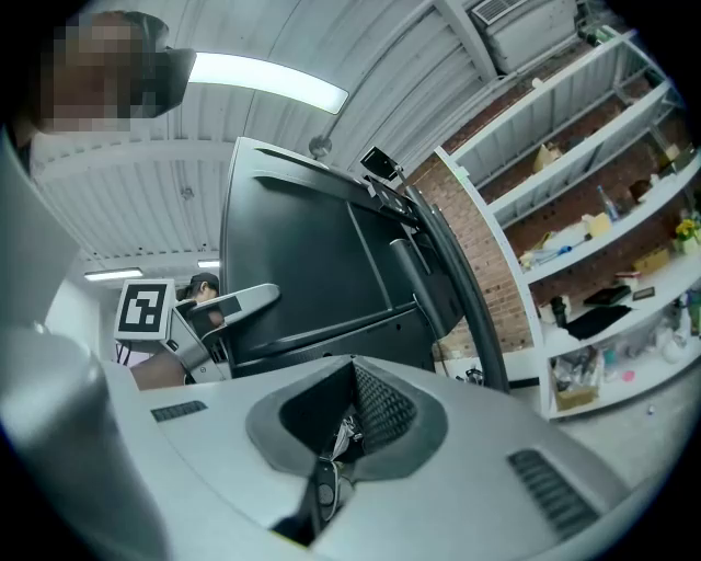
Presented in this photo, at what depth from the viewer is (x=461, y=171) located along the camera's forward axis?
32.05 inches

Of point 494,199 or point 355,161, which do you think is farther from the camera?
point 355,161

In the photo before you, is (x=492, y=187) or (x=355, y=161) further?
(x=355, y=161)

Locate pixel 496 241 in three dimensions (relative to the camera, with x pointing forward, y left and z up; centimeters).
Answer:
(117.2, -127.6, 32.5)

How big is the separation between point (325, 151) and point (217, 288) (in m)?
1.329

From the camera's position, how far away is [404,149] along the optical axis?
1.781 metres

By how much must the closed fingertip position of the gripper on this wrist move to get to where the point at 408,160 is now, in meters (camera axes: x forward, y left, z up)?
(1.529, -0.658, 1.423)

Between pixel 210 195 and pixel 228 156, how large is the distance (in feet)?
2.368

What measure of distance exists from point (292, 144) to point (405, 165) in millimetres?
1278

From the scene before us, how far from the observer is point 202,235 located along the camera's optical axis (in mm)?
2032

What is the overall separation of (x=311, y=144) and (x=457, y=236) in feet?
5.161

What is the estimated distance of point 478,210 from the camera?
4.149 feet

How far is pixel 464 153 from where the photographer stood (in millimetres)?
782

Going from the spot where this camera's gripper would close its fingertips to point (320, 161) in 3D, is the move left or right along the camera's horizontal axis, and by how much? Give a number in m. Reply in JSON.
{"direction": "left", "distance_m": 0.363}

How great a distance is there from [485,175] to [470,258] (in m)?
0.765

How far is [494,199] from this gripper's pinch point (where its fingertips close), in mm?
1784

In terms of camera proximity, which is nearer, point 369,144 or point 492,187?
point 492,187

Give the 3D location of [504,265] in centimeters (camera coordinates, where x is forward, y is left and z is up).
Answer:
(113.7, -132.1, 11.0)

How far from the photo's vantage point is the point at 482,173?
1033 millimetres

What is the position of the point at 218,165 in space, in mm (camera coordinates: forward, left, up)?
(1255, 1395, 1177)

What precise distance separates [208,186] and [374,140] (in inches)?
78.49

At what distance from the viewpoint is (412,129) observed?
4.936 feet

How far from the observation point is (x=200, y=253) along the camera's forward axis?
2.315m

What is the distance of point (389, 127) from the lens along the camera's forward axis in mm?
1451
